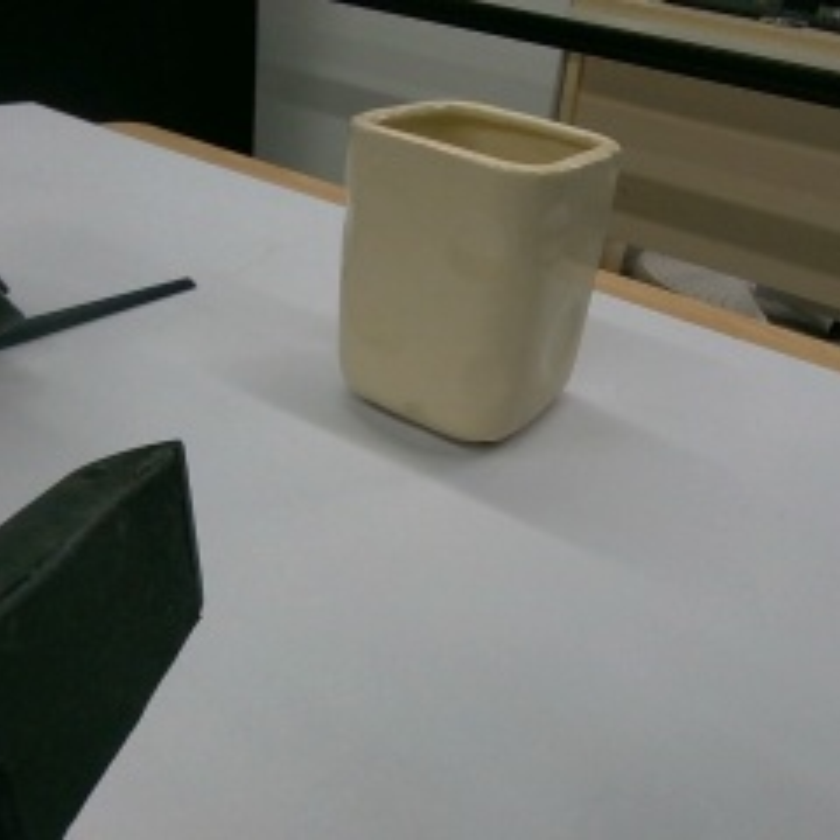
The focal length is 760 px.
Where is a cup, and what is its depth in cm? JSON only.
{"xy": [477, 180], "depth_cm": 23.4}
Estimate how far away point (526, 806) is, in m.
0.170
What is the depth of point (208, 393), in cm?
29.6
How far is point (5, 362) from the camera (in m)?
0.295
